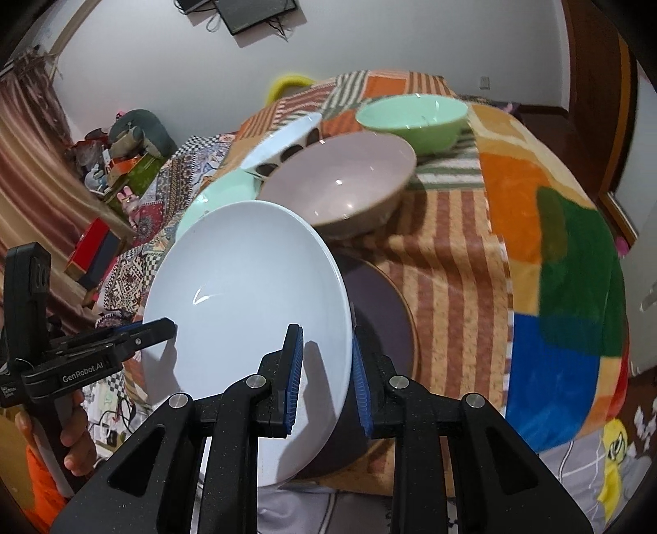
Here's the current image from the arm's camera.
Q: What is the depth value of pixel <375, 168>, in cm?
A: 23.9 centimeters
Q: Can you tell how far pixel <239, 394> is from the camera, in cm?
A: 7.0 centimeters
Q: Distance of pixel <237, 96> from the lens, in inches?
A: 49.0 inches
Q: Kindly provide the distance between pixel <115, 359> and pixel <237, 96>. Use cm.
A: 166.5 centimeters
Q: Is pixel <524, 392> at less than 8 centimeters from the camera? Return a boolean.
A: false
